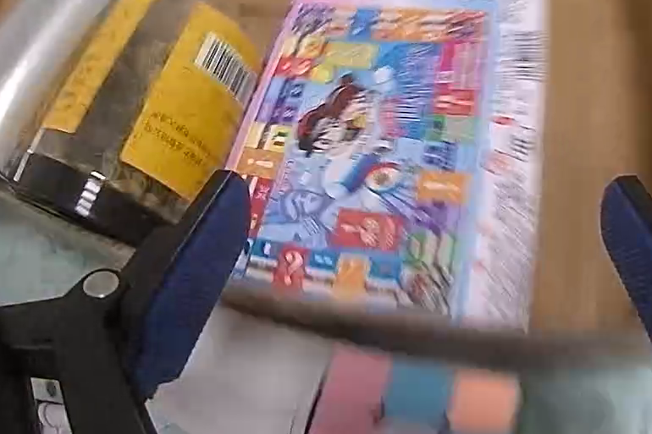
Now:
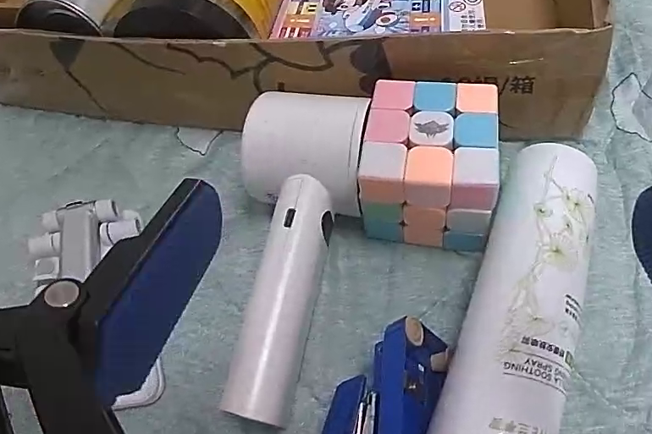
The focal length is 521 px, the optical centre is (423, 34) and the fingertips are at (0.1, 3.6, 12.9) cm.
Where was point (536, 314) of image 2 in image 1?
out of view
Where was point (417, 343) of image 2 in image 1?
out of view
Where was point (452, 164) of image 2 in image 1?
out of view
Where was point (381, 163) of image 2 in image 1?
out of view
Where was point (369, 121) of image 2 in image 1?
[317, 415]
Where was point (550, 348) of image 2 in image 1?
out of view
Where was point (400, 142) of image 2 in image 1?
out of view
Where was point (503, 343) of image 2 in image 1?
out of view
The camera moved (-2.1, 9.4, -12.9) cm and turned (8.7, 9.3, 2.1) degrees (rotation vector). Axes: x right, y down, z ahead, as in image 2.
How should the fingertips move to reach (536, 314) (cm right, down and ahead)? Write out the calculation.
Match in image 1: out of view, so can't triangulate
Depth by eye ≈ 16.4 cm
Right of the camera ≈ 4.0 cm
Down from the camera ≈ 10.0 cm
From the fingertips = (right, down, depth) - fingertips = (4.0, 10.0, 16.4) - (0.1, 3.6, 12.9) = (3.9, 6.4, 3.5) cm
Between the fingers? no
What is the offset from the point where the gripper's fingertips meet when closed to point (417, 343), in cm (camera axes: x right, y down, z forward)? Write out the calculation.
Match in image 1: out of view, so can't triangulate
Depth by eye ≈ 16.1 cm
Right of the camera ≈ -0.2 cm
Down from the camera ≈ 10.9 cm
From the fingertips = (right, down, depth) - fingertips = (-0.2, 10.9, 16.1) - (0.1, 3.6, 12.9) = (-0.3, 7.3, 3.2) cm
Between the fingers? no
